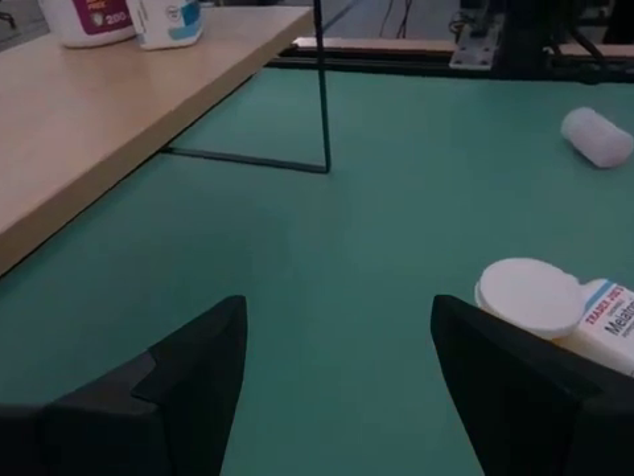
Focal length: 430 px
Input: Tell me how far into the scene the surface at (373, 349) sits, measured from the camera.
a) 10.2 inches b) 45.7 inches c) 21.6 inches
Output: a
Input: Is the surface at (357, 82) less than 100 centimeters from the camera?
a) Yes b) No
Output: a
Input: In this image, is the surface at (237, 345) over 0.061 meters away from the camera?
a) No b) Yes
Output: b
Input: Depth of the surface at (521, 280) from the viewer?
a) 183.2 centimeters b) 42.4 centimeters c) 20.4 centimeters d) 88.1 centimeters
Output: c
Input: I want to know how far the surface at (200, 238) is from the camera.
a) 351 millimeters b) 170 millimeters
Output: a
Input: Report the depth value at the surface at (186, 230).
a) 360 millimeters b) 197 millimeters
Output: a
